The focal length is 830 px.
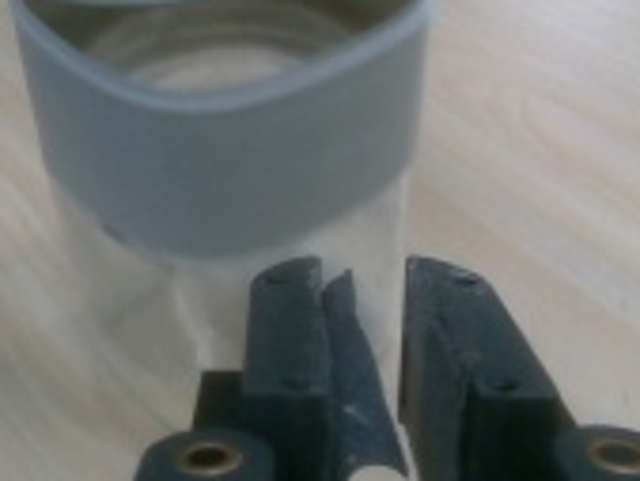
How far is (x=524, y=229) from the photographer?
267mm

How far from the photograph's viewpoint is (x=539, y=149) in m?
0.30

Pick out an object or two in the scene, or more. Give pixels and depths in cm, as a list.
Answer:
- grey collar [225,138]: 13.6 cm

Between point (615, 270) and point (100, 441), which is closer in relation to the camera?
point (100, 441)

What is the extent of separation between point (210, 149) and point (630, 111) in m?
0.23

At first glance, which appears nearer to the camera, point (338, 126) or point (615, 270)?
point (338, 126)

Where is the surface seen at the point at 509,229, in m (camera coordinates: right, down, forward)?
(0.060, -0.003, 0.267)

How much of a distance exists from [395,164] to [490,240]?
0.10 m

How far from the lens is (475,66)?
340 mm

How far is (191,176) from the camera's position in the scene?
0.14 meters

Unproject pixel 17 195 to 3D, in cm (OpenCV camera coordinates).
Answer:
(-10.3, -1.5, 27.5)

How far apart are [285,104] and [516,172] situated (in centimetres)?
16.9

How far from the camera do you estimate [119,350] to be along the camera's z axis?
22.3 cm

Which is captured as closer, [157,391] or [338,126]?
[338,126]

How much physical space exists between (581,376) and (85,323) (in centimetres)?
13.8

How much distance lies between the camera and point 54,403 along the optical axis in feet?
0.70

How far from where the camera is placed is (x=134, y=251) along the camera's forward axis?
0.16 m

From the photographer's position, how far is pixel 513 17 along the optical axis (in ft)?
1.21
